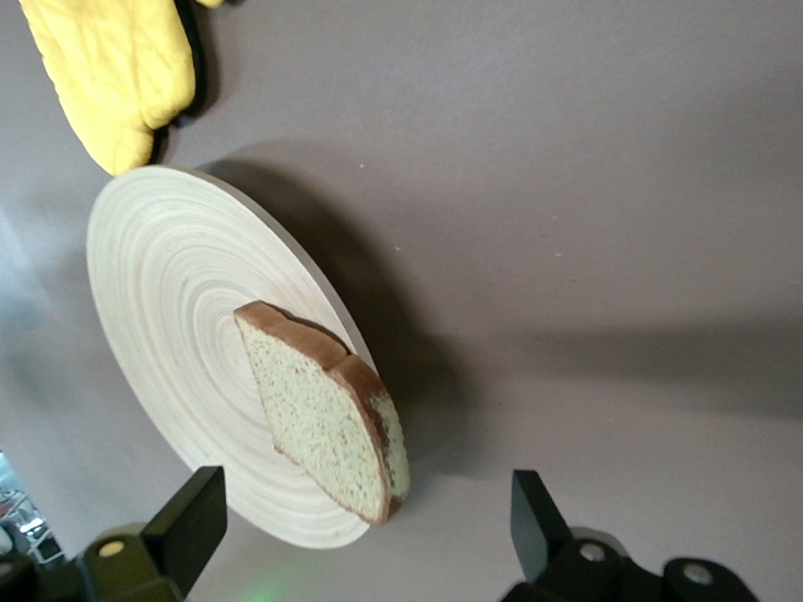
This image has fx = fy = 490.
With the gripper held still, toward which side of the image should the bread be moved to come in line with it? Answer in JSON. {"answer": "right"}
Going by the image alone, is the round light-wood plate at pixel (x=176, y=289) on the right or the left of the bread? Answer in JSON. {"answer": "left"}
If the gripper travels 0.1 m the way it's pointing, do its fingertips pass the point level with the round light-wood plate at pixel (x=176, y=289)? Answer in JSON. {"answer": false}
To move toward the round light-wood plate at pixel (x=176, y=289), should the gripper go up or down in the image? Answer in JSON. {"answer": "up"}
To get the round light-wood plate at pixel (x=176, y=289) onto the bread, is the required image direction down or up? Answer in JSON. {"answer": "down"}
